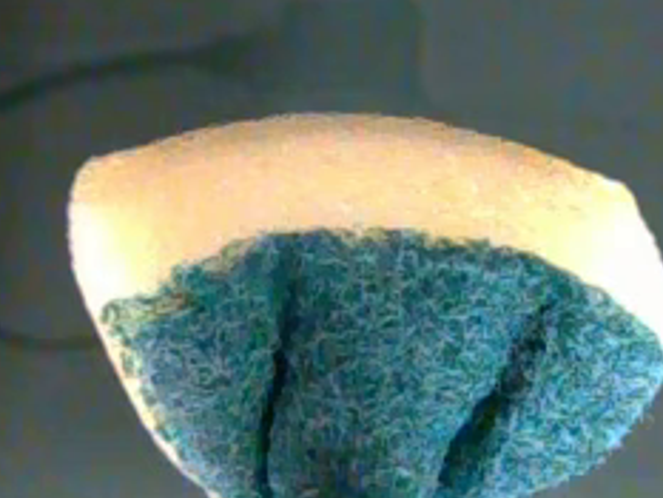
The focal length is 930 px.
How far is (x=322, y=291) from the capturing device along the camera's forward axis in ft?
0.248

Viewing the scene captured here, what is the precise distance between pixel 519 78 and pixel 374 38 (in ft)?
0.079

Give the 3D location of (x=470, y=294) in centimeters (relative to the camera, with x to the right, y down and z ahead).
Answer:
(1.2, 0.4, 7.6)

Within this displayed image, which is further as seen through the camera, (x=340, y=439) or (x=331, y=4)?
(x=331, y=4)

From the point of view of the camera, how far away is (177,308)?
0.075 metres

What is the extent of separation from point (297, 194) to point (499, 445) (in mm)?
29

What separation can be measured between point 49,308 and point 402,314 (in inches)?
3.69

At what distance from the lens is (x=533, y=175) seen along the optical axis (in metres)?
0.085

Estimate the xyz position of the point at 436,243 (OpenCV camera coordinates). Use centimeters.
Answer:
(0.9, -0.1, 7.5)

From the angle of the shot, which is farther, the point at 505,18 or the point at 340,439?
the point at 505,18

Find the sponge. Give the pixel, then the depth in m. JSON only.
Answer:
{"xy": [379, 317], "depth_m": 0.076}

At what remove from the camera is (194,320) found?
76mm

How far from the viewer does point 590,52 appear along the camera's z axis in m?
0.145

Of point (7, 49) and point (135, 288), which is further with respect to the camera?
point (7, 49)

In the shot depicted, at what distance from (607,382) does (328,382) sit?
0.025m

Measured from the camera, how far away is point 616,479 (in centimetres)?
16.0

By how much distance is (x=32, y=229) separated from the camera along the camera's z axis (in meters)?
0.151

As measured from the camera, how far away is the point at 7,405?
0.157 m
